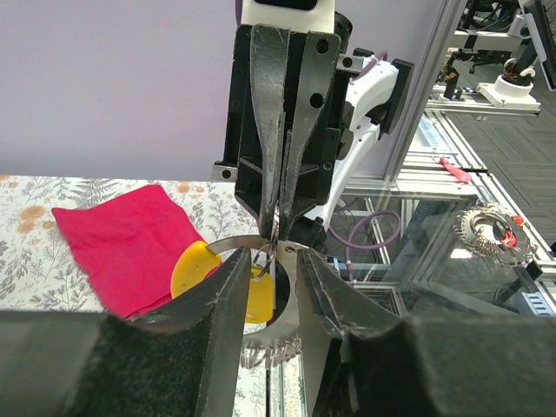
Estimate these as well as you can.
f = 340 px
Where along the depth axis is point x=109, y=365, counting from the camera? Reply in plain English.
Somewhere near 0.035 metres.
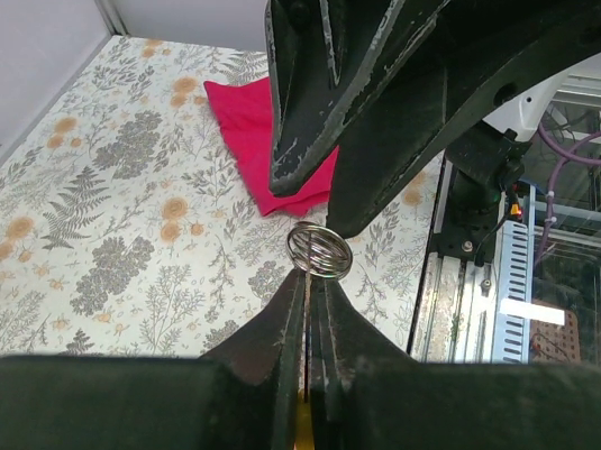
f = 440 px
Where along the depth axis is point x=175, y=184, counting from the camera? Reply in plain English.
Somewhere near 0.681 metres.
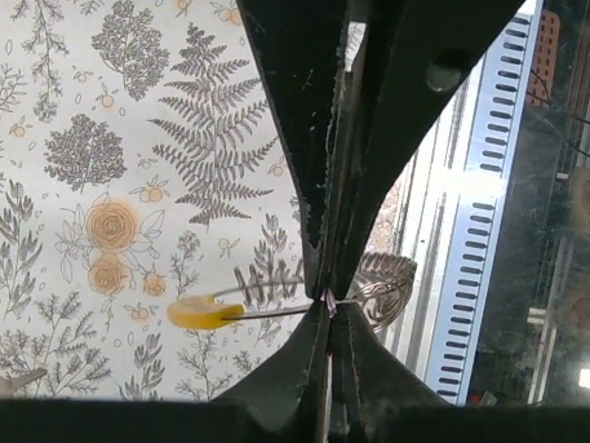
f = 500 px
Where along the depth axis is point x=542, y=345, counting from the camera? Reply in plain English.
Somewhere near 0.414 metres.
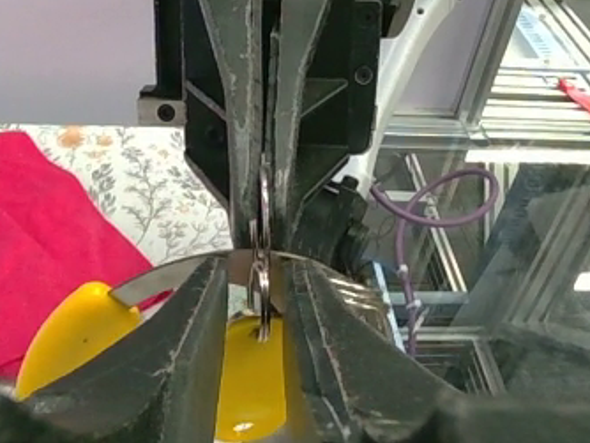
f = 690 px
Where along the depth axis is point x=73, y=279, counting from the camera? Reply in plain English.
Somewhere near 0.591 metres.
